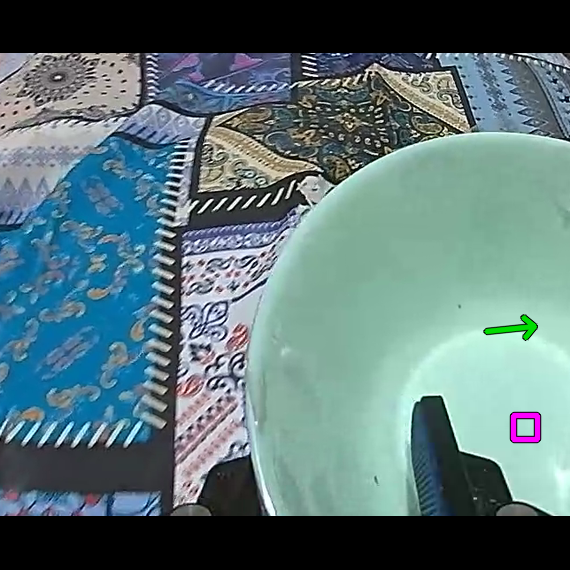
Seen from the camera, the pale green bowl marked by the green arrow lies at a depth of 5.6 inches.
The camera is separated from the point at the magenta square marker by 5.2 inches.
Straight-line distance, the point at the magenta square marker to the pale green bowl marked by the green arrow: 1.1 inches.
